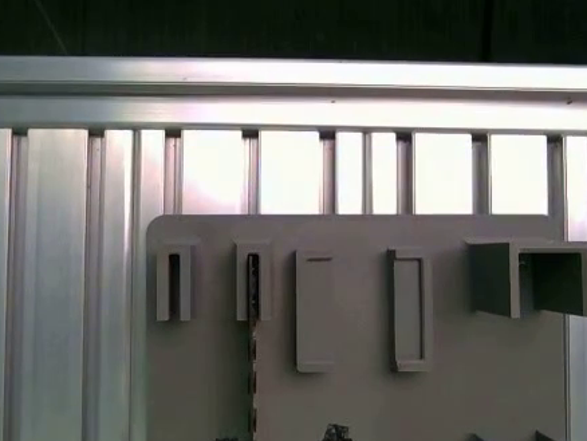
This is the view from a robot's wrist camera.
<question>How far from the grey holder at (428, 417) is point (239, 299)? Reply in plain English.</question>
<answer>Measured in 3D, the distance from point (239, 299) to the grey holder at (428, 417) is 11.3cm.</answer>
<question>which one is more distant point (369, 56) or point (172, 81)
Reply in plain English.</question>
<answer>Between point (369, 56) and point (172, 81), the more distant from the lens is point (369, 56).</answer>
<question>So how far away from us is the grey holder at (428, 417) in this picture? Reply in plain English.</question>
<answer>By my estimate, the grey holder at (428, 417) is 26.8cm from the camera.</answer>
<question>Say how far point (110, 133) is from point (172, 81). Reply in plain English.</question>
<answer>A string stretched from point (110, 133) to point (172, 81) would measure 4.1cm.</answer>
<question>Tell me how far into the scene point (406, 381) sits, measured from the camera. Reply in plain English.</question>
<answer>The scene depth at point (406, 381) is 26.8cm.</answer>
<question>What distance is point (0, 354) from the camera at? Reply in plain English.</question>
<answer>From the viewpoint of this photo, point (0, 354) is 25.1cm away.</answer>
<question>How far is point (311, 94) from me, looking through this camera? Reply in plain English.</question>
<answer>In this image, the depth of point (311, 94) is roughly 27.9cm.</answer>
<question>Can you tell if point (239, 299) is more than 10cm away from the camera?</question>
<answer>Yes</answer>
